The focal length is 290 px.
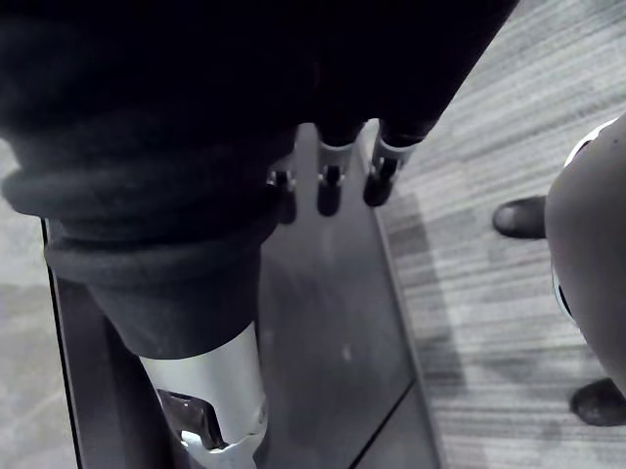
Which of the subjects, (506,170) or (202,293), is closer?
(202,293)

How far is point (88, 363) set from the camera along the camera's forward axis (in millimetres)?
116

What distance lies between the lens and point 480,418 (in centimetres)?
56.9

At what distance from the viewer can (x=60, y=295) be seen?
11.4 cm

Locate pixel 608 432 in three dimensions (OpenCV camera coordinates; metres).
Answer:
(0.483, 0.297, 0.461)

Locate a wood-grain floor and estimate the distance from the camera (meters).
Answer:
(469,195), 0.576 meters

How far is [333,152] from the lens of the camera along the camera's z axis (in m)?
0.16

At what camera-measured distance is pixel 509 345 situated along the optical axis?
0.54 meters

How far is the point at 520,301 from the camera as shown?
0.53 m

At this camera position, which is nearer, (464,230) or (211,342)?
(211,342)

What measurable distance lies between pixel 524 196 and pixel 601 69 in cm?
22.4

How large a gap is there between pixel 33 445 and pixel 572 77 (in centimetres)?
74.7

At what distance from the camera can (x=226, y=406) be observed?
7.7cm

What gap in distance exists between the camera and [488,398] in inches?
22.08

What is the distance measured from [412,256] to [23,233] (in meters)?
0.63

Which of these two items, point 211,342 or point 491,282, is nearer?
point 211,342

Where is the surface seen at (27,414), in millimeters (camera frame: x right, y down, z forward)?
(-95, 57, 99)

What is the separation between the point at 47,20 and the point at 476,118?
67.9 centimetres

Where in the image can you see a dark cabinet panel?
(333,343)
